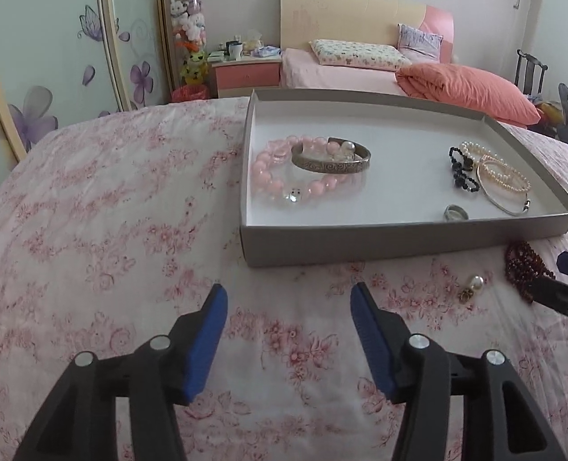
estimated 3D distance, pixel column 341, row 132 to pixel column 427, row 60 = 202cm
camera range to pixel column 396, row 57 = 144cm
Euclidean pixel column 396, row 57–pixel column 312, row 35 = 65cm
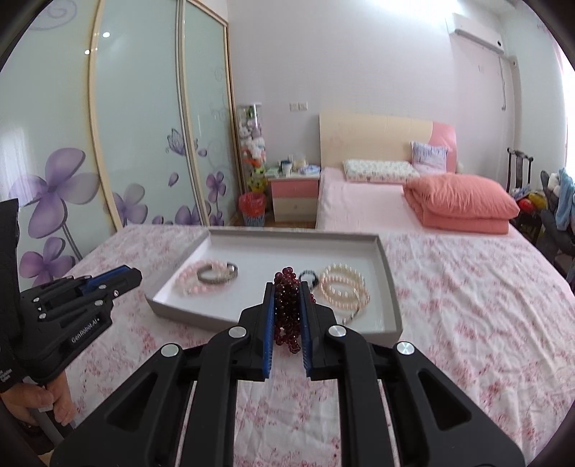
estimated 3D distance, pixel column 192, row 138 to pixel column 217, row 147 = 45cm
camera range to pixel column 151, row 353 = 21cm
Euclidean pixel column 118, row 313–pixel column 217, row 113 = 197cm
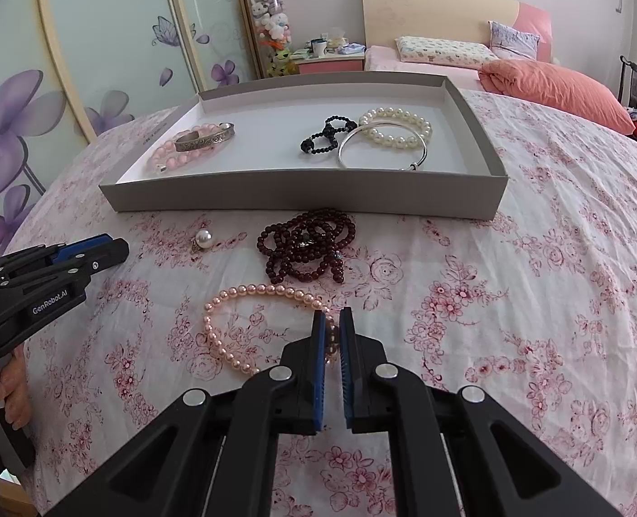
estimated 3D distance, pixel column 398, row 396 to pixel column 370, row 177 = 11cm
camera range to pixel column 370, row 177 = 14cm
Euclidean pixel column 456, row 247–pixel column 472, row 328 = 5cm
